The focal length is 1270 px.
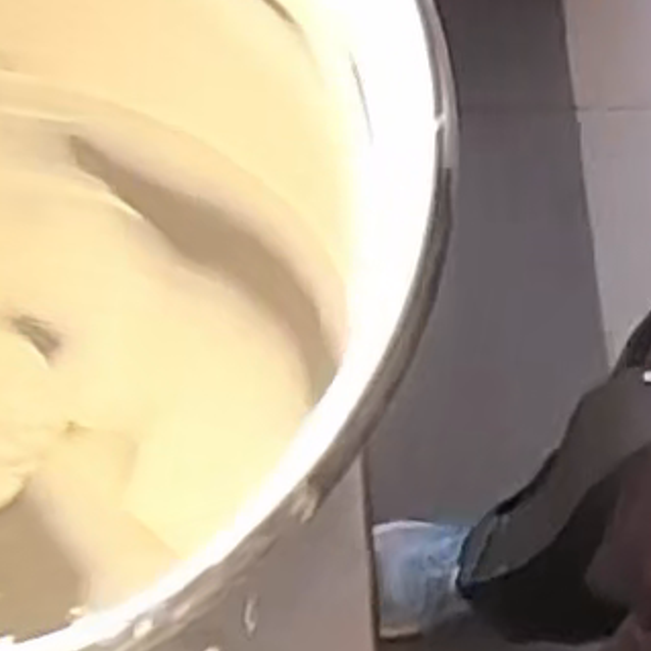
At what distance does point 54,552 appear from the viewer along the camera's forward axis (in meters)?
0.60

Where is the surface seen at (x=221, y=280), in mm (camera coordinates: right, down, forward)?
(-55, -24, 664)

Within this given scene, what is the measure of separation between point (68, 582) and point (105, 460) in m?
0.08

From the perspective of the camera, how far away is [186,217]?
66.5 cm

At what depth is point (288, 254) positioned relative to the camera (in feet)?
2.08

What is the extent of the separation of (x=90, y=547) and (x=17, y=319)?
0.13 metres

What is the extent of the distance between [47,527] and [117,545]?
43 millimetres

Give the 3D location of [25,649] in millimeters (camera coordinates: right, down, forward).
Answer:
(-80, 86, 342)

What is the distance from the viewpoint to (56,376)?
2.156 feet

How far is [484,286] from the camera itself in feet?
5.17

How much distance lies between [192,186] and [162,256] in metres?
0.04

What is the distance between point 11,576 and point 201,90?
254 millimetres

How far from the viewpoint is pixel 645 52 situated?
1.78 metres

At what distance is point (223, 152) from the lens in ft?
2.10

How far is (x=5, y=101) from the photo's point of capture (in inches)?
25.89

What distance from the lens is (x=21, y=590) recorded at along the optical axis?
588 millimetres

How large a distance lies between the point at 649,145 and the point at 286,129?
4.399 ft

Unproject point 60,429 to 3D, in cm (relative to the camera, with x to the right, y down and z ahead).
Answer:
(-13.6, 5.3, 64.7)
